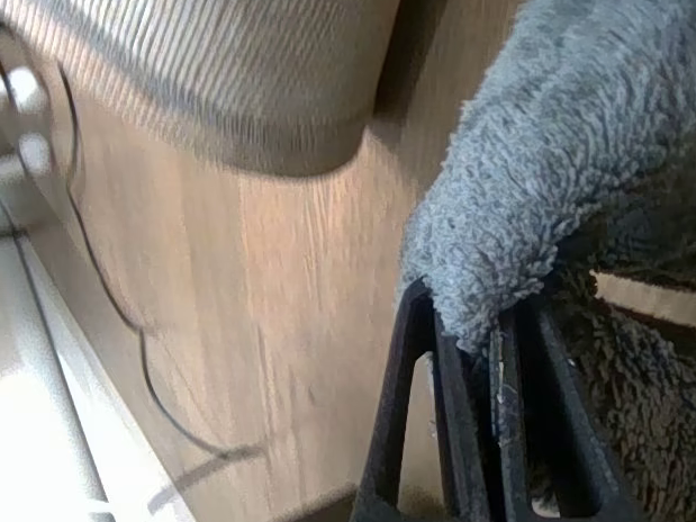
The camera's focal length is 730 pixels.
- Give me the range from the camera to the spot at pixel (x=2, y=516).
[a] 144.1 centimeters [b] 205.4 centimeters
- [b] 205.4 centimeters
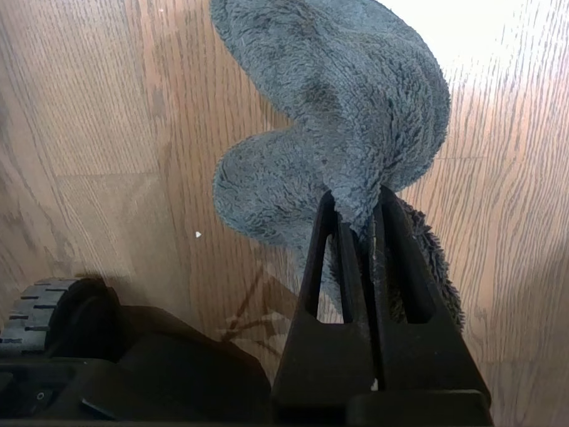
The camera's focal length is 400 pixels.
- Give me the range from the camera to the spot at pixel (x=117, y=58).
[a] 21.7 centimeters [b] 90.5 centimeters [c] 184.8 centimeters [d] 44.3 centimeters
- [d] 44.3 centimeters
